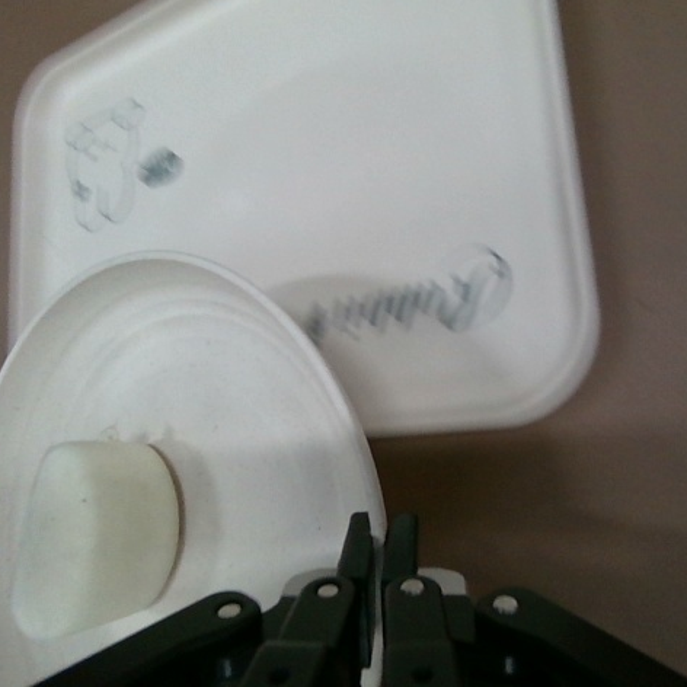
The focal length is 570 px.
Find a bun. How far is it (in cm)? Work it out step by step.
Pixel: (98, 536)
Edge pixels: (88, 628), (109, 442)
Apparent size = sqrt((109 - 88)^2 + (628 - 442)^2) = 187 px
Real size: about 6.0 cm
Depth = focal length * real size / apparent size = 570 * 6.0 / 187 = 18.3 cm
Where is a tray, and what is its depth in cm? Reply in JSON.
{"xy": [389, 163], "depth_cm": 22.1}
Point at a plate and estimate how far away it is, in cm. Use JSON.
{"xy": [243, 383], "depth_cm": 19.3}
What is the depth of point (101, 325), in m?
0.219
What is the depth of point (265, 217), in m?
0.246
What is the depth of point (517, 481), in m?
0.190
